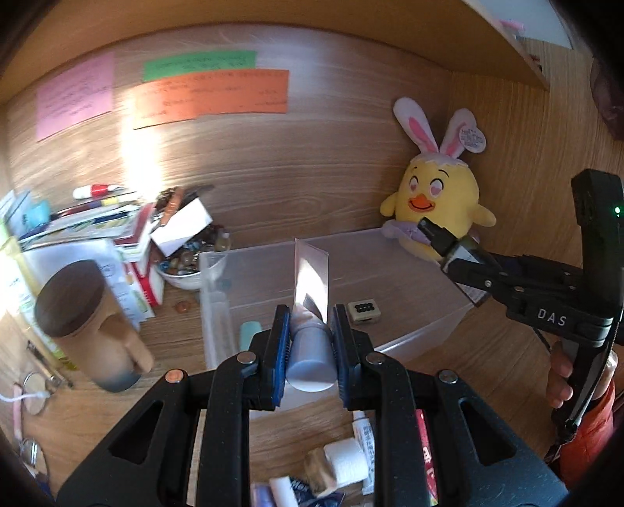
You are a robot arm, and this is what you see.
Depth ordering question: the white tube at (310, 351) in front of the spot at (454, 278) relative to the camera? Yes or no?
yes
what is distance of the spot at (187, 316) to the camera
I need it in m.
0.259
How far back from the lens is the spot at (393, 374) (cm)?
6.5
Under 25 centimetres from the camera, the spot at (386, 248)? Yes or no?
no
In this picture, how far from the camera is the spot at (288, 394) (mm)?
152
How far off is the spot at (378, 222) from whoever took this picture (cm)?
46.4
